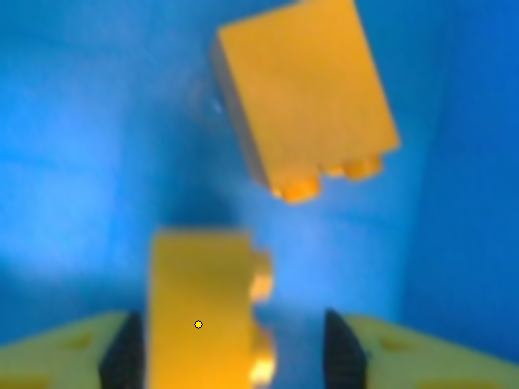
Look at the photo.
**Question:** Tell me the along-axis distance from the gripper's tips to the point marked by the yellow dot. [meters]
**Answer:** 0.014 m

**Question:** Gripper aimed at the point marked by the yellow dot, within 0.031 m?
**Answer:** Yes

